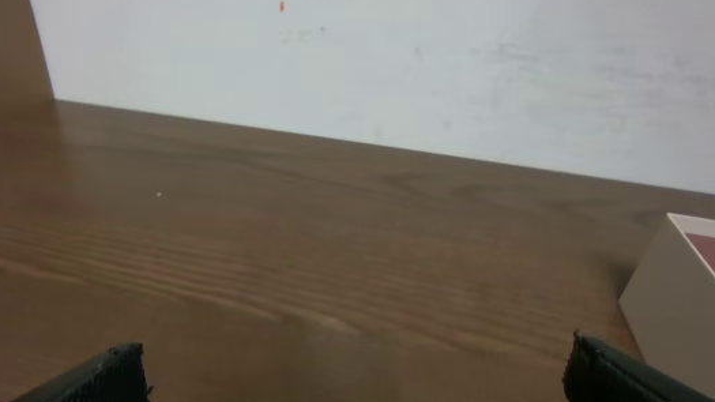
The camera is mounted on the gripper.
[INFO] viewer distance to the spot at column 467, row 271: 40 centimeters
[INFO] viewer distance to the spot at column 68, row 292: 33 centimeters
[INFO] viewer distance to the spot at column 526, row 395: 29 centimeters
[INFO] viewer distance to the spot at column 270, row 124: 64 centimeters
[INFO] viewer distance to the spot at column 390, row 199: 50 centimeters
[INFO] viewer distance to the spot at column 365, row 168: 56 centimeters
